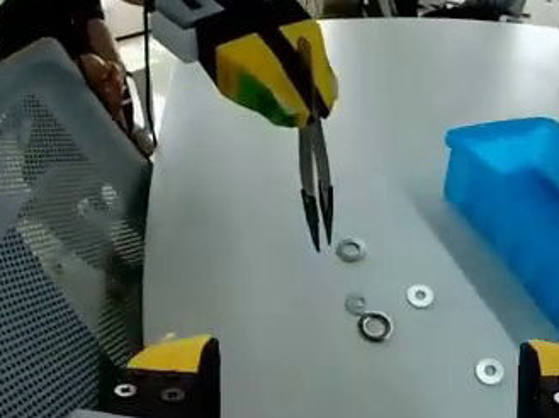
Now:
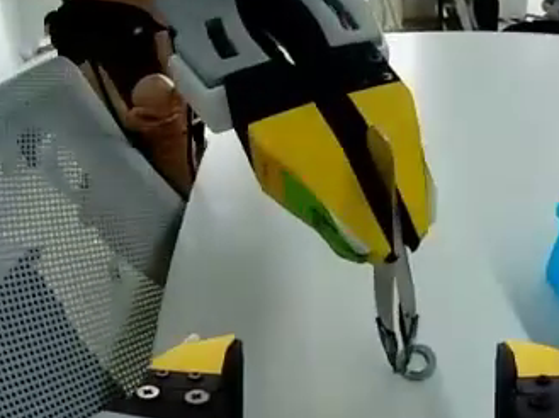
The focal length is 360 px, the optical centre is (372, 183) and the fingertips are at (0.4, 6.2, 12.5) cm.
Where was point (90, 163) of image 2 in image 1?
[73, 127]
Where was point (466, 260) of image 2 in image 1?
[380, 183]
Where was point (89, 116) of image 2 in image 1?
[70, 86]
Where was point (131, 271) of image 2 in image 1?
[112, 220]
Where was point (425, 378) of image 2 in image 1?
[358, 260]
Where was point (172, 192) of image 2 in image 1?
[137, 152]
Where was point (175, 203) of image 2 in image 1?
[140, 161]
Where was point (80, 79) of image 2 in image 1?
[63, 54]
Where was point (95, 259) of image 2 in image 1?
[82, 211]
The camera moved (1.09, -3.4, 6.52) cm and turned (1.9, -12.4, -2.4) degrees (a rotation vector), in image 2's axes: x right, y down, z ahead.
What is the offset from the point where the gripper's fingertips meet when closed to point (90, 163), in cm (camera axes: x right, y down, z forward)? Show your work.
In image 1: (73, 127)
Lens distortion: too large to triangulate
Depth by eye: about 18.9 cm
Right of the camera: about -19.1 cm
Down from the camera: about -1.3 cm
From the fingertips = (right, down, depth) - fingertips = (-19.1, -1.3, 18.9) - (0.4, 6.2, 12.5) = (-19.5, -7.5, 6.4) cm
Would the fingertips close on that exact spot? no
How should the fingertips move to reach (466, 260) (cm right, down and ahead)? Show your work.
In image 1: (380, 183)
Lens distortion: small
Without the rotation = (380, 183) rotated by (-1.9, 12.4, 2.4) degrees = (459, 197)
Disparity in y = 197 - 260 = -63 px
Pixels from centre = 197 - 183 = 14 px
Depth = (focal length * move down - pixels from centre * move ahead) / disparity = (360 * (-3.4) - 14 * 6.52) / (-63) = (-1224 - 91.28) / (-63) = -1315.28 / (-63) = 20.9 cm
Right of the camera: about 5.6 cm
Down from the camera: about 4.7 cm
From the fingertips = (right, down, depth) - fingertips = (5.6, 4.7, 20.9) - (0.4, 6.2, 12.5) = (5.2, -1.5, 8.4) cm
Would the fingertips close on that exact spot? no
